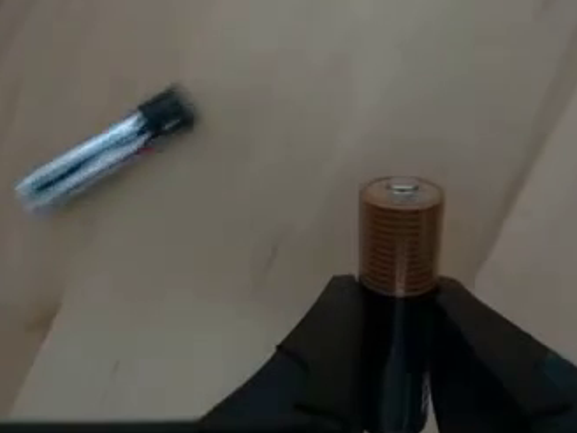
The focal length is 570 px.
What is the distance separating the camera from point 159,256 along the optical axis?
146 millimetres

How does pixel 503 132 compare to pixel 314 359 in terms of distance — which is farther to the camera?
pixel 503 132

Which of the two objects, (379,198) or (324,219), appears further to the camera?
(324,219)

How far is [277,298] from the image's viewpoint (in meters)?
0.148

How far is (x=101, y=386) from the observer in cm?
15.0

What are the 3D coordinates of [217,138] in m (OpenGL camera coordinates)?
(-0.017, 0.019, -0.142)

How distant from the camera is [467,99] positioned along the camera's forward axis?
142 mm

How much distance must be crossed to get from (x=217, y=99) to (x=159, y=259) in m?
0.042

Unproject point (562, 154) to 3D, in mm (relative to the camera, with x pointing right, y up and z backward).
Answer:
(73, 17, -145)

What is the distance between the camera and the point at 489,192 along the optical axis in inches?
5.74

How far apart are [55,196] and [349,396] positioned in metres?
0.102

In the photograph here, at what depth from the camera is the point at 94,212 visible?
0.473 ft

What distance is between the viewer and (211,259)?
0.480 feet

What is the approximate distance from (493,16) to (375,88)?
36mm

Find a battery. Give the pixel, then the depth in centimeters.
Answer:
(400, 238), 8.9 centimeters

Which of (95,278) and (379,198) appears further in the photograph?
(95,278)

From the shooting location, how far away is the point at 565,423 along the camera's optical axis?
5.4 cm

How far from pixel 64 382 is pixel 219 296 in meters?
0.045
